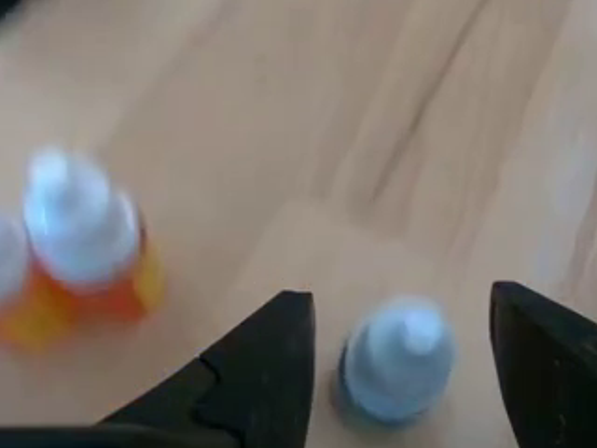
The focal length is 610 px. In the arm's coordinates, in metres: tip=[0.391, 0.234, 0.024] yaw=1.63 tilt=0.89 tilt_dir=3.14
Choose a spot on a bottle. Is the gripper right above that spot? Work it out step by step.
Bottle: pixel (396, 364)
Spot straight below the gripper: (385, 348)
Gap right in the image: about -0.002 m
Gap up in the image: about -0.012 m
Image right, in the arm's axes = (cos(yaw), sin(yaw)) = (cos(1.63), sin(1.63)) = (-0.059, 0.998)
Image up, in the arm's axes = (-sin(yaw), cos(yaw)) = (-0.998, -0.059)
Move = gap right * image right + gap up * image up = -0.002 * (-0.059, 0.998) + (-0.012) * (-0.998, -0.059) = (0.012, -0.001) m
Target = tip + move = (0.391, 0.234) + (0.012, -0.001) = (0.403, 0.233) m
Distance to move = sqrt(0.012^2 + (-0.001)^2) = 0.012 m
Lined up (within 0.02 m)? 0.012 < 0.02, so yes
